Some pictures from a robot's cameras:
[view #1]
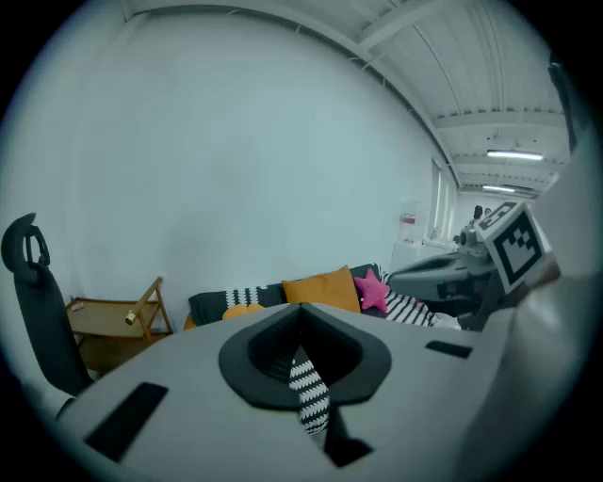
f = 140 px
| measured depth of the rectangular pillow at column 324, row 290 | 846 mm |
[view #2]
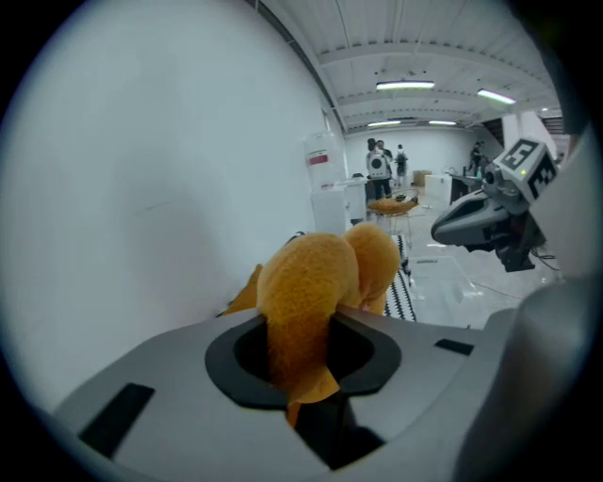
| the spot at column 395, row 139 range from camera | 4252 mm |
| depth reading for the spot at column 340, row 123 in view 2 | 4115 mm |
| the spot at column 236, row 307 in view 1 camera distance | 690 mm |
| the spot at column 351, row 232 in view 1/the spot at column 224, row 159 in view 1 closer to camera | the spot at column 224, row 159 in view 1 |
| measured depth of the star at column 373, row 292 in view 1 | 1017 mm |
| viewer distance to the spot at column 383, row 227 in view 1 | 1320 mm |
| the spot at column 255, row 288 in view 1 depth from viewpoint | 807 mm |
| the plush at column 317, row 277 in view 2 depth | 92 mm |
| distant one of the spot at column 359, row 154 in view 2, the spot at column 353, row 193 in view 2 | the spot at column 359, row 154 in view 2 |
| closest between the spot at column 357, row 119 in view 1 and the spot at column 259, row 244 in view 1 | the spot at column 259, row 244 in view 1 |
